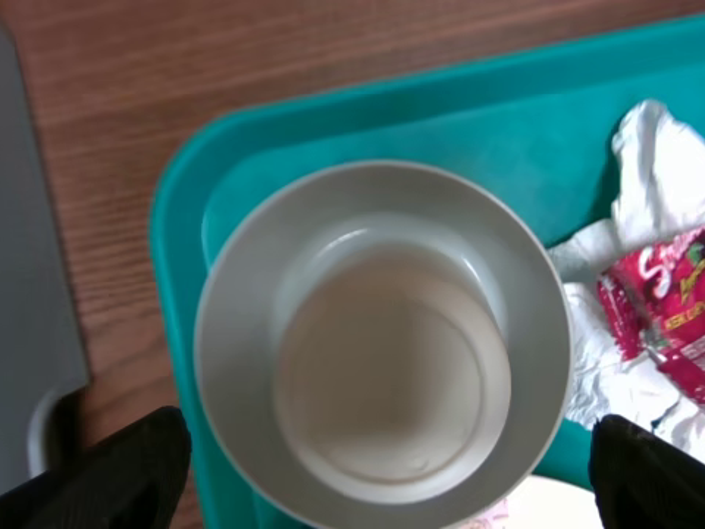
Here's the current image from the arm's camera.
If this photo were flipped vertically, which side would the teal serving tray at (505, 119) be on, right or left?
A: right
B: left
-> A: right
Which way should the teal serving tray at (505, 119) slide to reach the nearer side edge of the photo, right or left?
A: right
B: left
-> A: right
